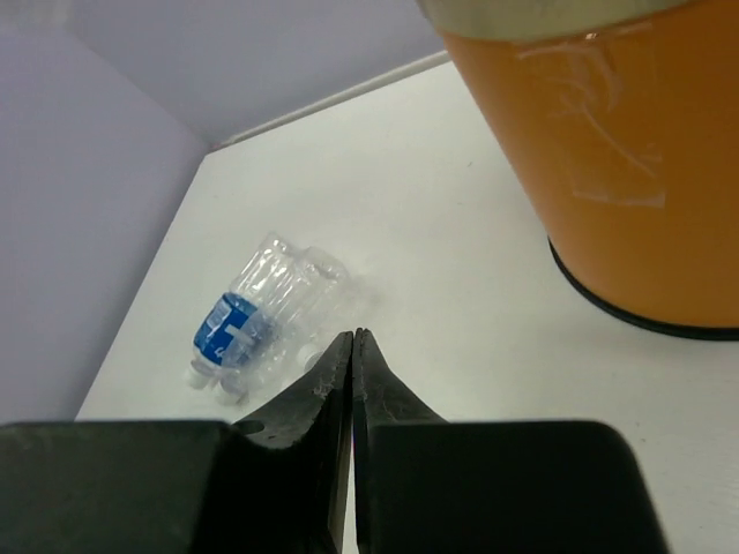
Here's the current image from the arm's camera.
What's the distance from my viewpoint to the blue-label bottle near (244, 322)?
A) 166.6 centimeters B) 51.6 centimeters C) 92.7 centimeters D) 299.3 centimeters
B) 51.6 centimeters
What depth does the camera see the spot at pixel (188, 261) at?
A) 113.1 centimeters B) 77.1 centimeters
B) 77.1 centimeters
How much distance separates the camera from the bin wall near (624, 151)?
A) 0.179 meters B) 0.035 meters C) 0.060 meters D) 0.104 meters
A) 0.179 meters
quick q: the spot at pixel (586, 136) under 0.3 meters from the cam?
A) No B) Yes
B) Yes
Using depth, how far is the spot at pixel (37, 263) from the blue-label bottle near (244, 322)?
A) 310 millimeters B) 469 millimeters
B) 469 millimeters
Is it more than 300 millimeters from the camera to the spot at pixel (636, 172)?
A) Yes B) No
B) No
